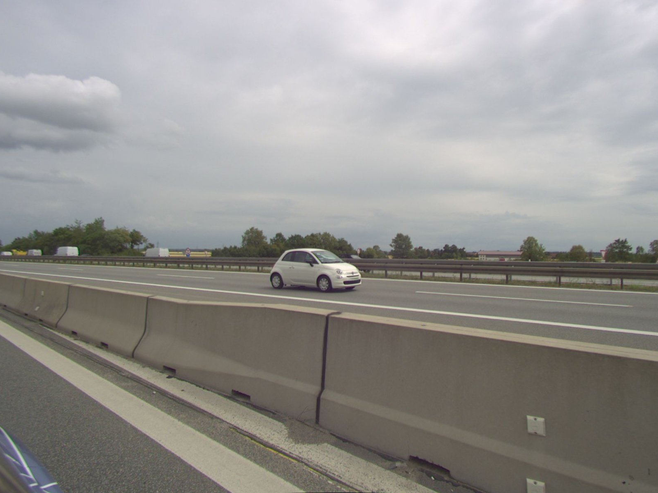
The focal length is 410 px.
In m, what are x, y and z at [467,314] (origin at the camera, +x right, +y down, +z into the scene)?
(3.04, 1.46, 8.91)

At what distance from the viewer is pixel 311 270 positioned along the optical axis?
15517 mm

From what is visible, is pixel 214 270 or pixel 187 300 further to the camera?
pixel 214 270

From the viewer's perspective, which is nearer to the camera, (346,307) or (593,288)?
(346,307)

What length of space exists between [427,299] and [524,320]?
408cm

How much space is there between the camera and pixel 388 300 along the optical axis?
38.9 ft

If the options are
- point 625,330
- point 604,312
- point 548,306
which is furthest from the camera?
point 548,306

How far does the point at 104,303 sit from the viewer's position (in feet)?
22.4

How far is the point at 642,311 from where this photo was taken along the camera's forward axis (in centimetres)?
908

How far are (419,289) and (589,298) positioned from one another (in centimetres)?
542

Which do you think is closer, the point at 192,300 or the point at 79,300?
the point at 79,300

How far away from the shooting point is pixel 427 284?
17192 millimetres

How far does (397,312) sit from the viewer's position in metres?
9.59

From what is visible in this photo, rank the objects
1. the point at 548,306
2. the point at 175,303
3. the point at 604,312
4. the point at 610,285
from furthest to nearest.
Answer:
the point at 610,285, the point at 175,303, the point at 548,306, the point at 604,312

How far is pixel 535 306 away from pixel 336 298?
538cm

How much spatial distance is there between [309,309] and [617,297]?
9145 millimetres

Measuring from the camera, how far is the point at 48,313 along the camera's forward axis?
8697 millimetres

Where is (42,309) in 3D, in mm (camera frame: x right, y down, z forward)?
(-6250, 1330, 9147)

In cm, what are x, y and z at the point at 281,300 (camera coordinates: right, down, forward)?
(-138, 155, 1210)

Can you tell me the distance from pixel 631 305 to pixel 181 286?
16063 millimetres

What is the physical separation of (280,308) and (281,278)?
189 inches

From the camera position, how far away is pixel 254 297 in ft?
42.9

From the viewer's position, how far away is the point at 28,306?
31.8 feet
